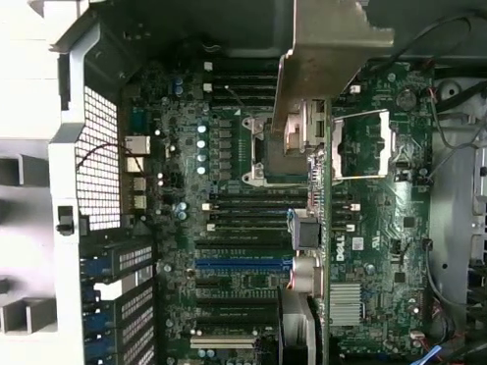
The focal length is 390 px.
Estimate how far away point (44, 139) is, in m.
0.408
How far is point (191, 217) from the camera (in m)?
0.398
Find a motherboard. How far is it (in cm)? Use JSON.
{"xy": [221, 185], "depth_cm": 39.6}
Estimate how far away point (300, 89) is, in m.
0.120
